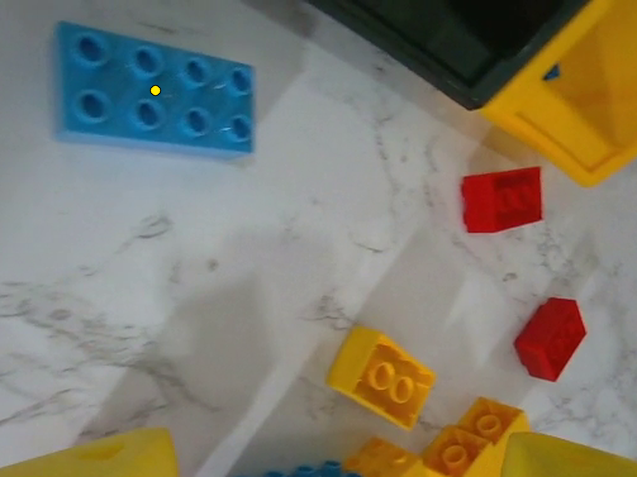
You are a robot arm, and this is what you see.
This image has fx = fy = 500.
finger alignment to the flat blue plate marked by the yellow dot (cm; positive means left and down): [6.0, -5.4]
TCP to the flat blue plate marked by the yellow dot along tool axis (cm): 10.1
